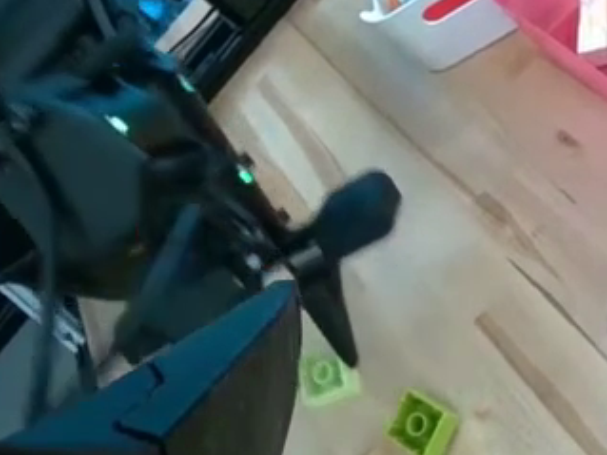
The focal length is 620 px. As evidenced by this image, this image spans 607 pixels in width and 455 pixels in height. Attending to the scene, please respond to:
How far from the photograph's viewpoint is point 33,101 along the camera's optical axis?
269mm

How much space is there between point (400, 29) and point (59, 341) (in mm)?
483

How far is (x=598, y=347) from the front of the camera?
1.083 ft

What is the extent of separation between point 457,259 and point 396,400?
10.2 centimetres

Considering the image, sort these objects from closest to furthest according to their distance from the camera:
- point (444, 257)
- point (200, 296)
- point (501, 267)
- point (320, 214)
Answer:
point (200, 296) → point (320, 214) → point (501, 267) → point (444, 257)

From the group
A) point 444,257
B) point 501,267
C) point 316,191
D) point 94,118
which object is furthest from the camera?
point 316,191

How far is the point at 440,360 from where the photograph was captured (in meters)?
0.396

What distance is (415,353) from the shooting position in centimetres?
41.0

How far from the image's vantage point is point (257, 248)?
33.2 centimetres

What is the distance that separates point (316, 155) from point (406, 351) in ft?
0.674

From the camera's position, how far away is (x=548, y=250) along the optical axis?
1.216ft

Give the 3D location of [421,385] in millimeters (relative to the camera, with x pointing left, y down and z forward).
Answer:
(-77, 102, 398)

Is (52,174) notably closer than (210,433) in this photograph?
No

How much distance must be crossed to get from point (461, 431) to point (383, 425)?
5.8 centimetres

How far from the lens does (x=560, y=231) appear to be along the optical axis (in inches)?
14.55

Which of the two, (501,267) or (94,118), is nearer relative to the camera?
(94,118)

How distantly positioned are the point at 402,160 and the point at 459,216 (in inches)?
3.02

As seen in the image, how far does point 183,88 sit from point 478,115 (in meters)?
0.215

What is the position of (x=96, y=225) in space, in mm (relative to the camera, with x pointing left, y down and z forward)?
(85, -1, 279)

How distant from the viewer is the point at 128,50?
0.314 meters

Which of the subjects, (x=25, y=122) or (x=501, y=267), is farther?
(x=501, y=267)

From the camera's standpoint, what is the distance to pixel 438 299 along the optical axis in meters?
0.413

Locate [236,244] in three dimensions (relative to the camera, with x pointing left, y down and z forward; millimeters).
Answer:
(31, 8, 314)
